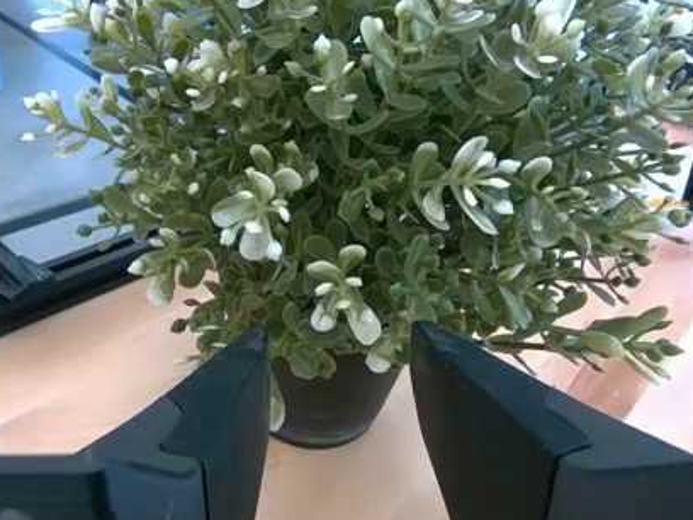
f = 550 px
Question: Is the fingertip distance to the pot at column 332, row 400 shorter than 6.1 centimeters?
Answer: no

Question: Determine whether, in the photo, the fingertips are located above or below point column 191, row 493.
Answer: above

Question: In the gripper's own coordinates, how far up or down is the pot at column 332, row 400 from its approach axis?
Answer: down: 7.5 centimeters

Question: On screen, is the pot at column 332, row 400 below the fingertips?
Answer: yes

